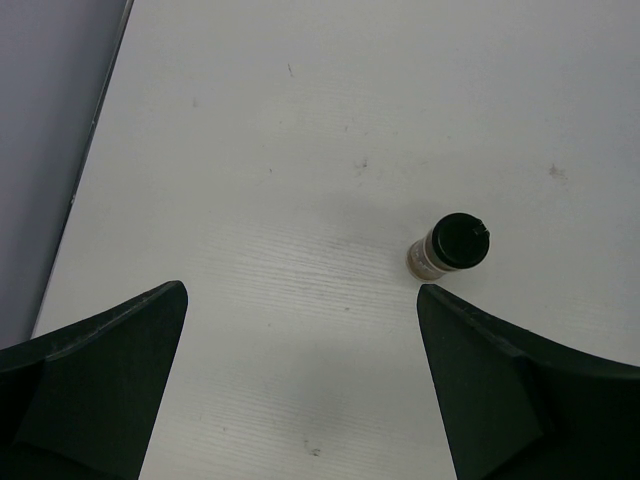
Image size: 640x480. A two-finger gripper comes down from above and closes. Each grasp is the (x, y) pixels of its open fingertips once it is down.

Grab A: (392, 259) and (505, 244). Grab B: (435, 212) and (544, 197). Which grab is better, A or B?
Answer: A

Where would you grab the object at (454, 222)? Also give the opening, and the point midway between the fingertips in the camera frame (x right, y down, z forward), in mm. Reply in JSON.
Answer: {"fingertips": [[425, 215], [471, 282]], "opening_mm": 62, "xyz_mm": [103, 1, 303]}

